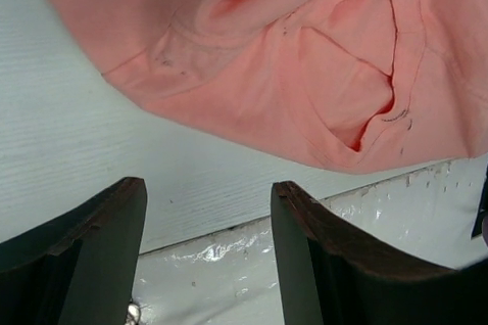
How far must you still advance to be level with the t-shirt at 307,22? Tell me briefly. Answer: About 16.9 cm, forward only.
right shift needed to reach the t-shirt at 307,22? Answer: yes
